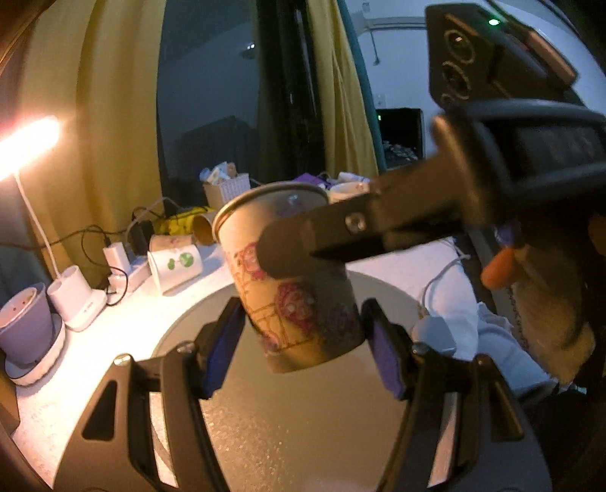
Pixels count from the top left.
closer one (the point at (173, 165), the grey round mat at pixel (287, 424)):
the grey round mat at pixel (287, 424)
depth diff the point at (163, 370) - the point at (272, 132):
-1.091 m
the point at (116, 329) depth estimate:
0.240 m
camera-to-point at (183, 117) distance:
0.582 m
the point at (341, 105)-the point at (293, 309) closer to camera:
the point at (293, 309)
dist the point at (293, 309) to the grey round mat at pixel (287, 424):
0.118 m
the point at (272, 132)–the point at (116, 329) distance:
1.173 m
